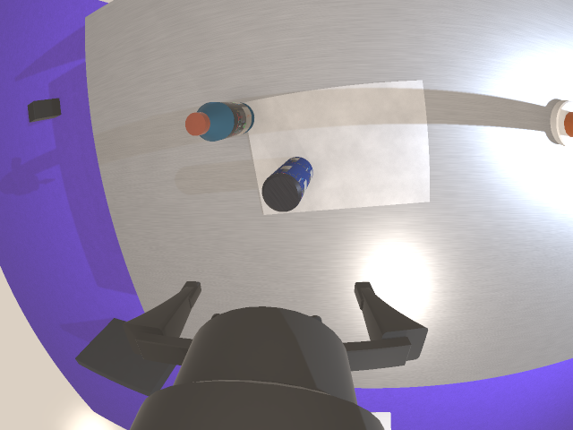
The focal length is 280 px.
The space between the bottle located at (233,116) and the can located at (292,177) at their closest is 85 millimeters.
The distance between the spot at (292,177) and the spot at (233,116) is 125 millimeters.
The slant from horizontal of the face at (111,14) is 0°.
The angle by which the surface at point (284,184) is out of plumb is 90°.
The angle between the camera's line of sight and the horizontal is 66°.
